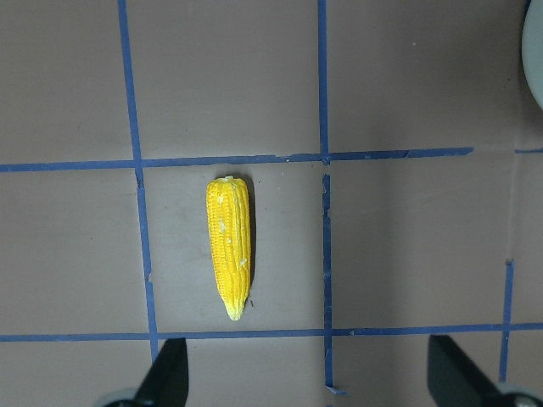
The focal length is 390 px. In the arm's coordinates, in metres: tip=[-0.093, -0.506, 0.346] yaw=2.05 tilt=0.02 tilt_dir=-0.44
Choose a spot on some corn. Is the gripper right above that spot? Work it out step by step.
Corn: at (226, 197)
Going straight down, the gripper lands at: (289, 215)
Gap right in the picture ≈ -0.073 m
Gap up in the picture ≈ 0.030 m
Picture right, in the arm's axes = (cos(yaw), sin(yaw)) = (cos(2.05), sin(2.05)) = (-0.461, 0.887)
Picture up, in the arm's axes = (-sin(yaw), cos(yaw)) = (-0.887, -0.461)
Move = gap right × picture right + gap up × picture up = -0.073 × (-0.461, 0.887) + 0.030 × (-0.887, -0.461) = (0.007, -0.079) m
Goal = tip + move = (-0.093, -0.506) + (0.007, -0.079) = (-0.086, -0.585) m
Length of the move = √(0.007² + (-0.079)²) = 0.079 m
Lined up (within 0.02 m)? 0.079 ≥ 0.02, so no
